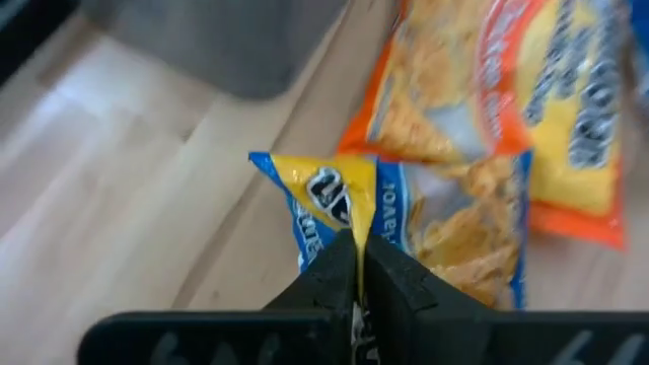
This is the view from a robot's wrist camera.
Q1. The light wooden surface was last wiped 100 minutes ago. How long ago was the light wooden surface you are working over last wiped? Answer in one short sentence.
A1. It was last wiped 100 minutes ago.

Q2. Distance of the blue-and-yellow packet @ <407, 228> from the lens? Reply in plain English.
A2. The distance between the lens and the blue-and-yellow packet @ <407, 228> is 4.5 inches.

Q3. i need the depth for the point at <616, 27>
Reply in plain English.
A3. Looking through the camera, the point at <616, 27> is about 6.1 inches away.

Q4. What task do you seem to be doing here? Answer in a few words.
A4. Picking up a snack packet

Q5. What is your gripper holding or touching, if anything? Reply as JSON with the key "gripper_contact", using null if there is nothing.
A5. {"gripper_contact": "blue-and-yellow snack packet"}

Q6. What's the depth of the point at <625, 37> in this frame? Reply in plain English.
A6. From the viewpoint of this photo, the point at <625, 37> is 7.0 inches away.

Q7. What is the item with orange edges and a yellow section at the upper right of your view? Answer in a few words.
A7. A packet of snacks

